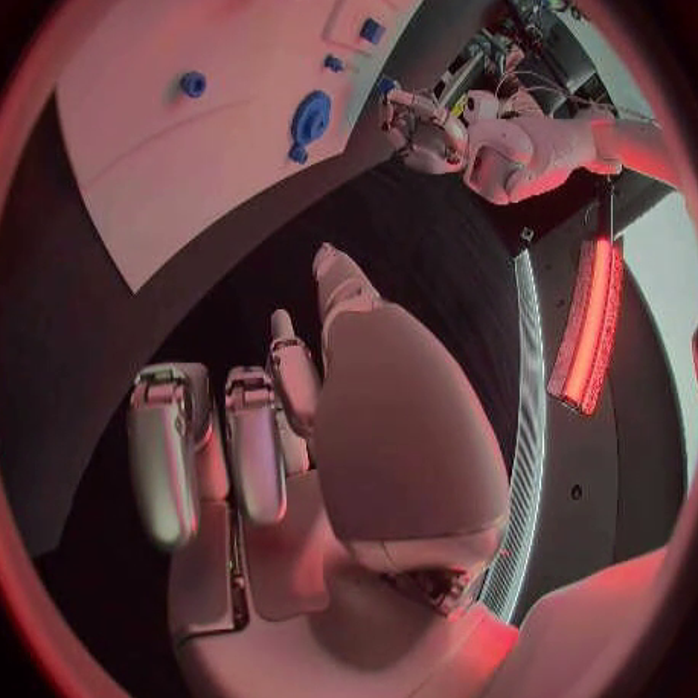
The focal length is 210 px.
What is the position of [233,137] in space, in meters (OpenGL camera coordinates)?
(-0.103, 0.154, -0.131)

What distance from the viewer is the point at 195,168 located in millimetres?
118

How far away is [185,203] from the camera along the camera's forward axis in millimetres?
132

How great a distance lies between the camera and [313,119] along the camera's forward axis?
179 mm

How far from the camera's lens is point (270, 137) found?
0.556ft

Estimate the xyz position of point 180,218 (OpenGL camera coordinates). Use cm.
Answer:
(-15.7, 9.8, -13.8)

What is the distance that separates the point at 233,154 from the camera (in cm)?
14.6

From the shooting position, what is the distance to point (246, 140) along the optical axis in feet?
0.48

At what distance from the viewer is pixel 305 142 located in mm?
204

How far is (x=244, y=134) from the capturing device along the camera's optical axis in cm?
13.8

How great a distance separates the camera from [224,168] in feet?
0.49
